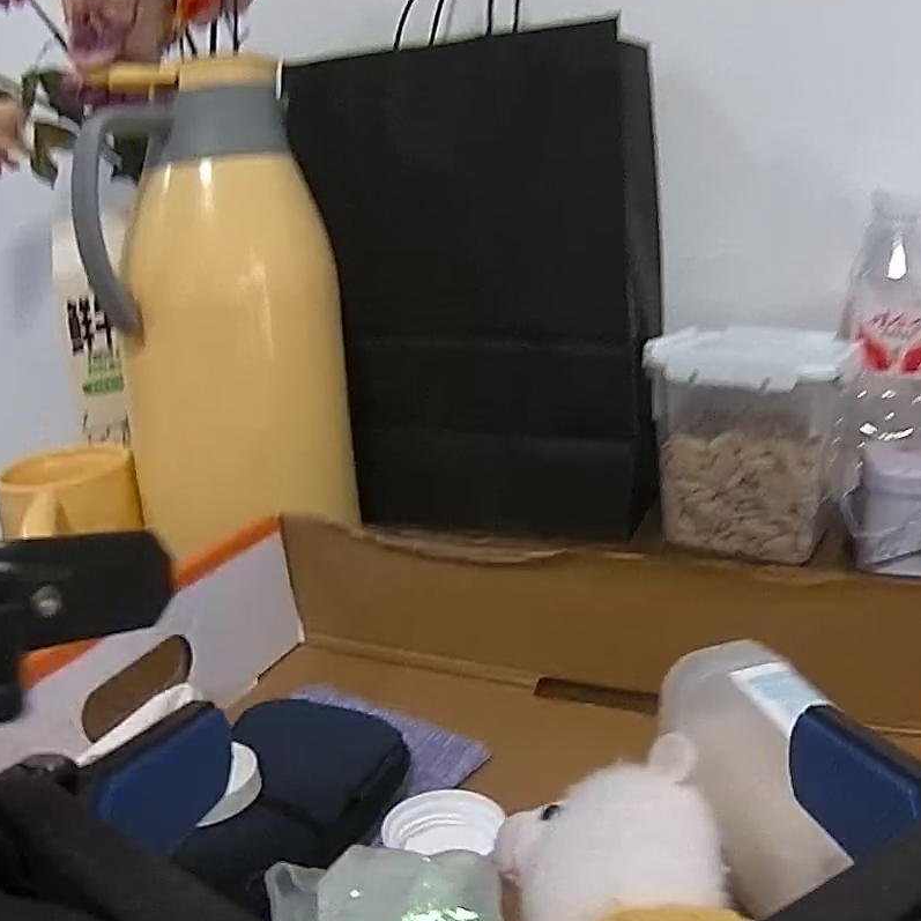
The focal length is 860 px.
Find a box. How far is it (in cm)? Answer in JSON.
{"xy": [745, 400], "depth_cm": 47.5}
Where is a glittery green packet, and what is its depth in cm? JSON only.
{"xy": [373, 896], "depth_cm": 18.9}
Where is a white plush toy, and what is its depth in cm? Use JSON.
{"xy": [624, 859], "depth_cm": 19.7}
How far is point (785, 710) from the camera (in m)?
0.24
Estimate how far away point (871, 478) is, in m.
0.47
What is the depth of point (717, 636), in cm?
34.0
